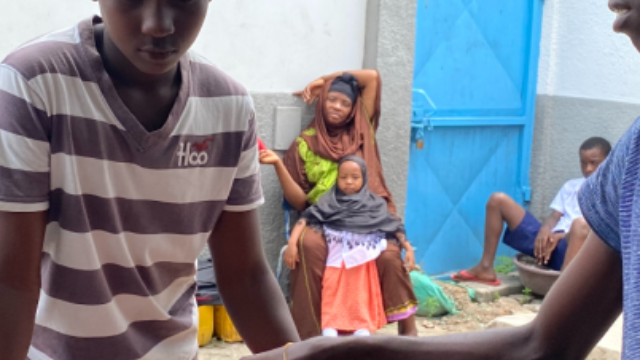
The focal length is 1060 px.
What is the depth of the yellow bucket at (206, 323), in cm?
611.3
